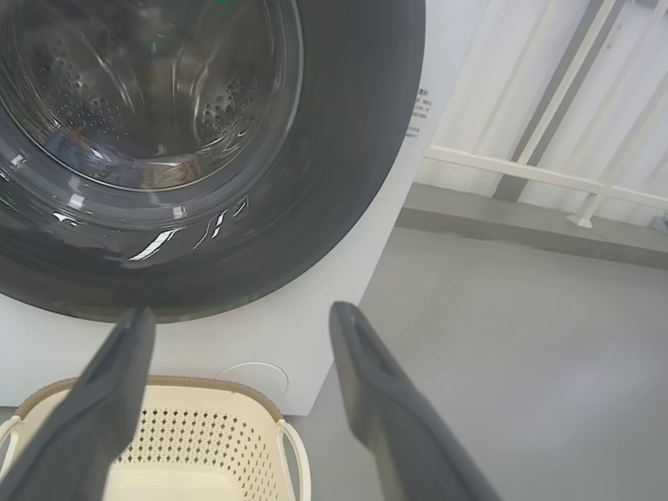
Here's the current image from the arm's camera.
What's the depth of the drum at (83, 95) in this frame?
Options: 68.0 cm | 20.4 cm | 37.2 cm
37.2 cm
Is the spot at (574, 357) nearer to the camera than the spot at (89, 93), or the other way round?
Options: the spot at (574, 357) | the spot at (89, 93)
the spot at (89, 93)
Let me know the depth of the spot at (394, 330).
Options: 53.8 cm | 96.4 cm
96.4 cm
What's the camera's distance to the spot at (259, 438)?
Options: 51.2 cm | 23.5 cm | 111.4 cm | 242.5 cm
51.2 cm
